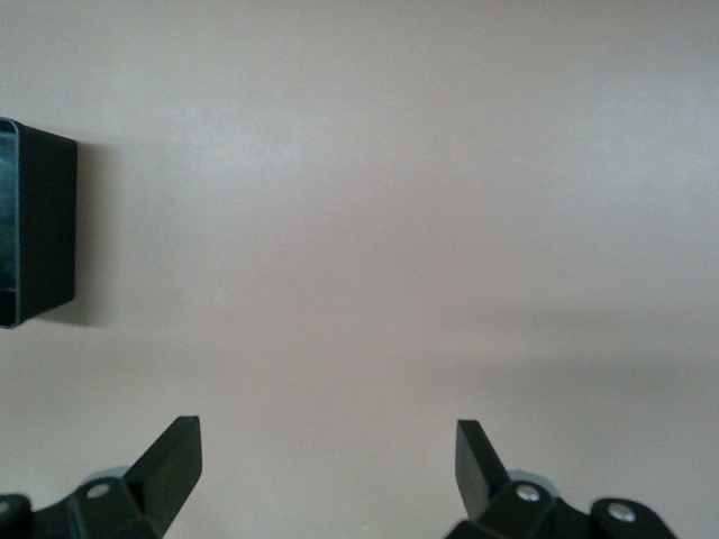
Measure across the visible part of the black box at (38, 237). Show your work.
Actual size ≈ 21.9 cm
Edge pixels: (38, 130), (38, 313)
Size in pixels = 313 − 130 = 183 px
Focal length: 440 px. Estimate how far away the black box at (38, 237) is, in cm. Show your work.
Depth = focal length × actual size ÷ size in pixels = 440 × 21.9 ÷ 183 = 52.7 cm
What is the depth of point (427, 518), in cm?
61.2
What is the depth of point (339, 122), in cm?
53.9
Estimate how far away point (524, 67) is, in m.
0.510
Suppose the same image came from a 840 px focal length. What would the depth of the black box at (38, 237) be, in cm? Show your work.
Depth = focal length × actual size ÷ size in pixels = 840 × 21.9 ÷ 183 = 100.5 cm
